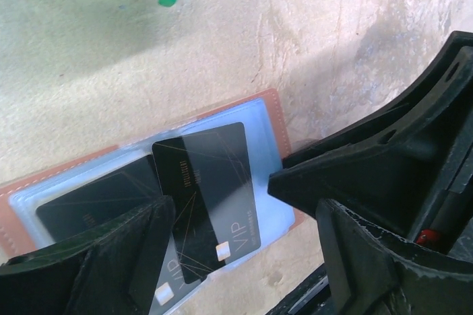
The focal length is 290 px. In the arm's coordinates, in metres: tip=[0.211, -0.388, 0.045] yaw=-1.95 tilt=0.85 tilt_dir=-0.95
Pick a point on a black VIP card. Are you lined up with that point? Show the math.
Black VIP card: pixel (201, 158)
Going straight down, the gripper lands at: (219, 189)
Error right in the image ≈ -0.010 m
Error up in the image ≈ 0.021 m
Image right, in the arm's axes = (cos(yaw), sin(yaw)) = (cos(-1.95), sin(-1.95)) = (-0.370, -0.929)
Image up, in the arm's axes = (-sin(yaw), cos(yaw)) = (0.929, -0.370)
Move = error right * image right + error up * image up = -0.010 * (-0.370, -0.929) + 0.021 * (0.929, -0.370) = (0.023, 0.002) m
New position = tip + move = (0.211, -0.388) + (0.023, 0.002) = (0.234, -0.386) m
Length of the move = sqrt(0.023^2 + 0.002^2) = 0.023 m
Lined up (within 0.02 m)? 0.023 >= 0.02, so no
